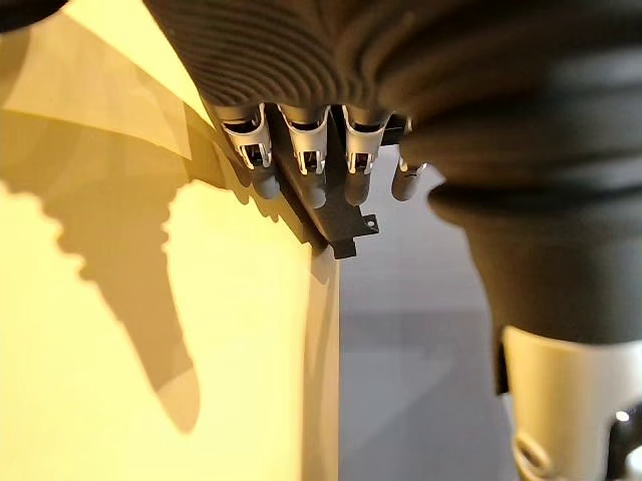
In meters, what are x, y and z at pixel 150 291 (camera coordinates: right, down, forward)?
(-0.055, 0.013, 0.093)

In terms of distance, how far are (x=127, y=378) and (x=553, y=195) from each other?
0.344 ft

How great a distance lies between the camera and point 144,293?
0.296 feet

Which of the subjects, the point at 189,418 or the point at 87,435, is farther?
the point at 189,418

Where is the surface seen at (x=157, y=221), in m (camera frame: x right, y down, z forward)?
(-0.056, -0.009, 0.097)

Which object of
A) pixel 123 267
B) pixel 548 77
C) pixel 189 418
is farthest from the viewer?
pixel 189 418

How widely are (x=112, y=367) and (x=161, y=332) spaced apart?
0.057 ft

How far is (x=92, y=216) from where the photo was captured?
0.251 feet

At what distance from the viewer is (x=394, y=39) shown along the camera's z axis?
0.05 meters

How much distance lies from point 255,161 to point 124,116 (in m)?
0.05

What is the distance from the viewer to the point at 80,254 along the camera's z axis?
2.86 inches

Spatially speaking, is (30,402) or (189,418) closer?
(30,402)

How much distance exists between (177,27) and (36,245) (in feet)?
0.18

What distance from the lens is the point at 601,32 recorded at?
0.116 feet

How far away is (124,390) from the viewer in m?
0.08

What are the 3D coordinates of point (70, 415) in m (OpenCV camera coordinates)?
(-0.058, 0.037, 0.067)

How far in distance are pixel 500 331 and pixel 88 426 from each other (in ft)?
0.31

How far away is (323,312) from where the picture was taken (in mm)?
320

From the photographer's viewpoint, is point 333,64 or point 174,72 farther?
point 174,72

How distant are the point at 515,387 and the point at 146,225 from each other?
0.10 metres

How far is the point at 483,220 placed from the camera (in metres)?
0.05

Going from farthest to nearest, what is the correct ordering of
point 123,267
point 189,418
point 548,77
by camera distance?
1. point 189,418
2. point 123,267
3. point 548,77

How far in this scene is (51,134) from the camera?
2.69 inches
